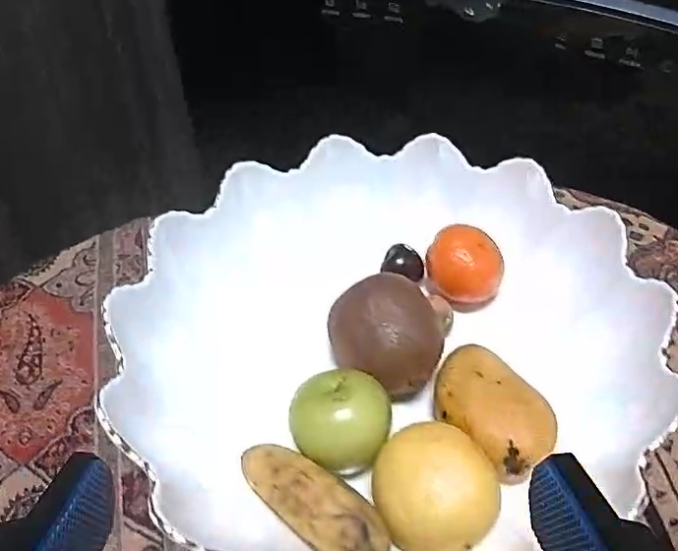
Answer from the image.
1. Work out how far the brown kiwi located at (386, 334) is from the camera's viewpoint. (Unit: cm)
29.4
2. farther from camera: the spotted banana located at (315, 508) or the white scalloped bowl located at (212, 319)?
white scalloped bowl
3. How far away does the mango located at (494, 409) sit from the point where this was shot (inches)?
10.6
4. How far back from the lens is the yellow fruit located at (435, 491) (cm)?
22.9
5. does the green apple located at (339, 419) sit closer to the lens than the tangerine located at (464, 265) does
yep
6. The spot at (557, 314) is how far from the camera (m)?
0.334
